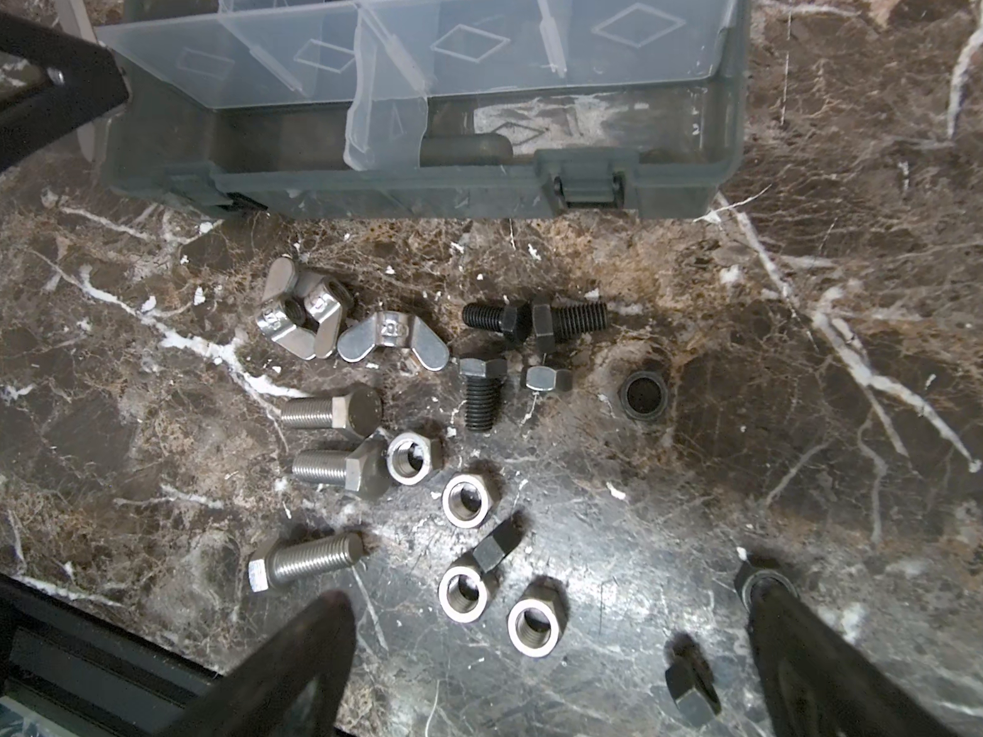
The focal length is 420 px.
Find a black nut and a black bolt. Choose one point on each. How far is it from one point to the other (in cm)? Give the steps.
Black nut: at (501, 539), depth ≈ 18.7 cm
Black bolt: at (485, 374), depth ≈ 19.0 cm
Gap in the image plane ≈ 6.8 cm
Depth gap = 19.0 - 18.7 = 0.3 cm
Straight-line distance = √(gap in the image plane² + depth gap²) = √(6.8² + 0.3²) = 6.8 cm
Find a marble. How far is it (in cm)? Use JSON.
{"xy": [895, 327], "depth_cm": 17.5}
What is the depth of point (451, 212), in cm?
20.6
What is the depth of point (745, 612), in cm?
18.1
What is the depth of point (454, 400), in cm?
21.6
